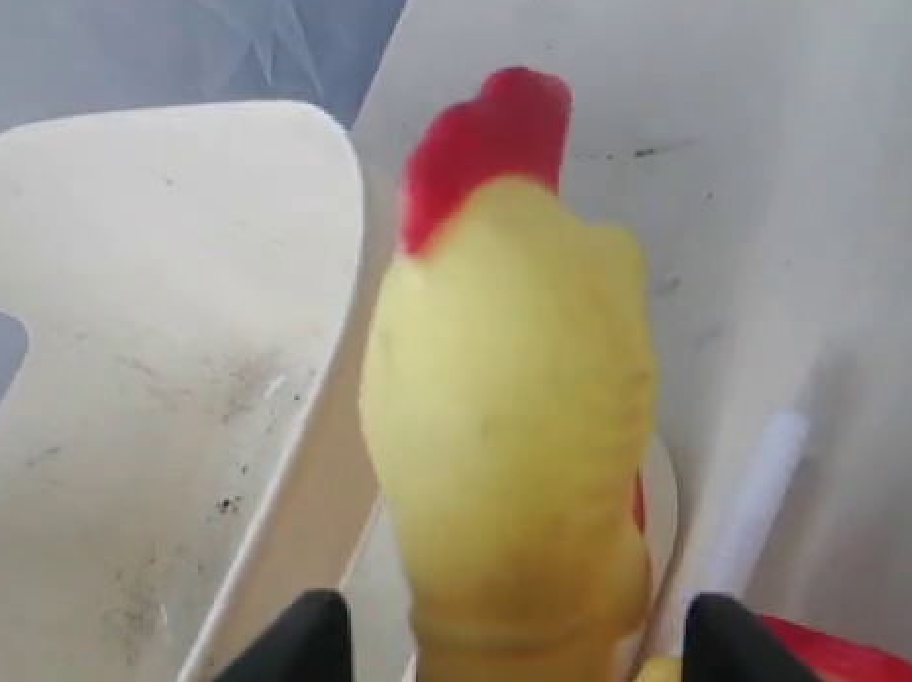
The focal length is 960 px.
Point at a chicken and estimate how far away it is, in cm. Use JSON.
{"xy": [508, 363], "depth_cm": 10.5}
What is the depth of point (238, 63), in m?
0.548
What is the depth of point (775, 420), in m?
0.249
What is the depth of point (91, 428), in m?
0.373
